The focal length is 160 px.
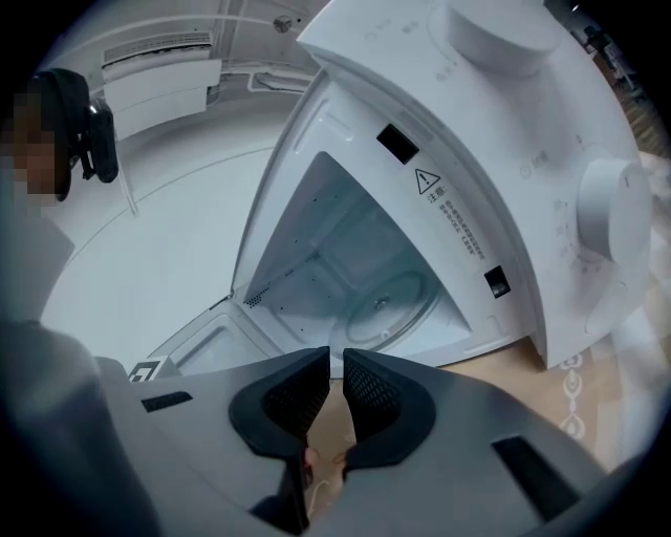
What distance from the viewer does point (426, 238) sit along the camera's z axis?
8.6 cm

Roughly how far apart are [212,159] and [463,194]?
60.01 inches

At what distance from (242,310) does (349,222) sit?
303 millimetres

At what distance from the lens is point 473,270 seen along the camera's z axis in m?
0.079

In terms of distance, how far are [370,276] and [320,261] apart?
0.147 meters

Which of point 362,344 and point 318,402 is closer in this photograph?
point 318,402

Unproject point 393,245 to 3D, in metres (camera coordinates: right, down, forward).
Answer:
(0.133, -0.059, 0.355)

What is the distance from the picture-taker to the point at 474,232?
0.231ft

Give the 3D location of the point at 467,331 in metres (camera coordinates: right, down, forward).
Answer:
(0.107, 0.050, 0.103)

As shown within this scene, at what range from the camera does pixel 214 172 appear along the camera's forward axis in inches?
32.44

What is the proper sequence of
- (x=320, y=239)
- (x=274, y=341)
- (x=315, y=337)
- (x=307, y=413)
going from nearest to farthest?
(x=307, y=413)
(x=274, y=341)
(x=315, y=337)
(x=320, y=239)

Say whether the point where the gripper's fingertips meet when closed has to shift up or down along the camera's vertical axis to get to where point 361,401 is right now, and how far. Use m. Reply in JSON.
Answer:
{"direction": "down", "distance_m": 0.030}

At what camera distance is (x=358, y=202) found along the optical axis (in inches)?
13.30

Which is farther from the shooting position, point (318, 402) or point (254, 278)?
point (254, 278)

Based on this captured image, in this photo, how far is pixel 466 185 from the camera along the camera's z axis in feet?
0.194

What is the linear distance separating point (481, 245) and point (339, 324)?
1.083ft

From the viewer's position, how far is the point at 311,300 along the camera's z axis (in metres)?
0.390

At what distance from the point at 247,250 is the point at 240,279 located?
71 millimetres

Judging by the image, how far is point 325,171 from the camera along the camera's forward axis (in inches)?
4.26

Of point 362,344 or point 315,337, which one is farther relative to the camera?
point 315,337

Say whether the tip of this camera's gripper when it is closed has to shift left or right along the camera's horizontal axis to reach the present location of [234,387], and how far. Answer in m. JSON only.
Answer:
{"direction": "left", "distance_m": 0.036}

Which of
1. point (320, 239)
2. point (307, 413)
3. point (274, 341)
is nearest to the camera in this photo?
point (307, 413)

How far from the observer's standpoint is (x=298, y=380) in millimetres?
70

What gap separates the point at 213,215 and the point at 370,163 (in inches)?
38.68

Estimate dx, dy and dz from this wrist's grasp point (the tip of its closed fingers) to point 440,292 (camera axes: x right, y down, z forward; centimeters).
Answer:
(13.7, -2.7, 7.0)

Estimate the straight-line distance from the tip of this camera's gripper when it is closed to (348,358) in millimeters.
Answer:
19

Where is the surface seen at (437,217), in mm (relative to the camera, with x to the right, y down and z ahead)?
(56, -30, 77)
